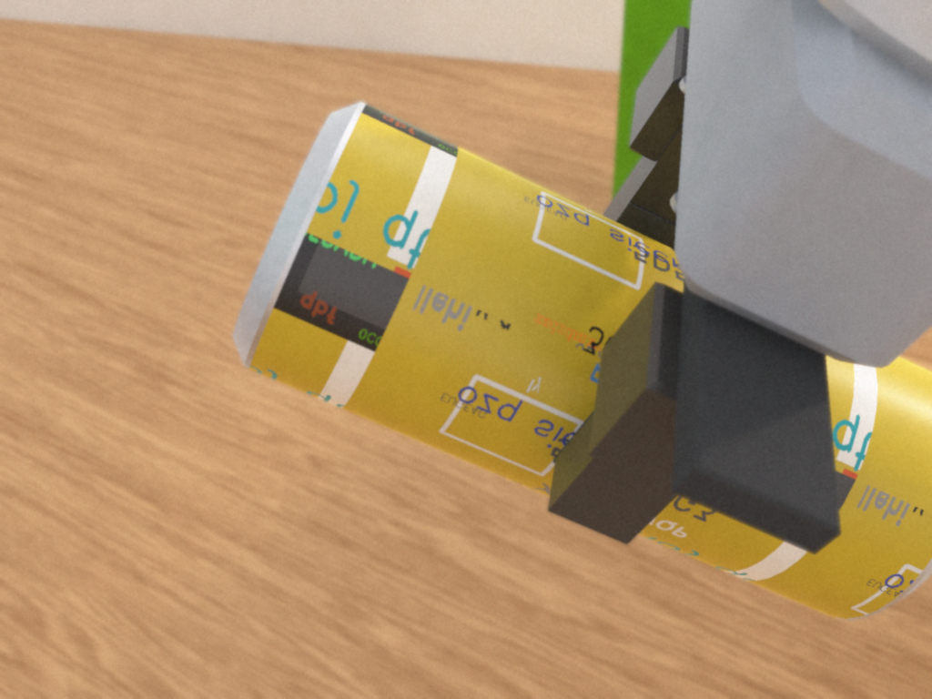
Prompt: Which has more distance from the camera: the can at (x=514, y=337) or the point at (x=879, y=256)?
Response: the can at (x=514, y=337)

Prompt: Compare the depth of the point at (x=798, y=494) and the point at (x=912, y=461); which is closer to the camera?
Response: the point at (x=798, y=494)

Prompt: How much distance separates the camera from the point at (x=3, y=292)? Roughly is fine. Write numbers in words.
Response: two hundred seventeen centimetres

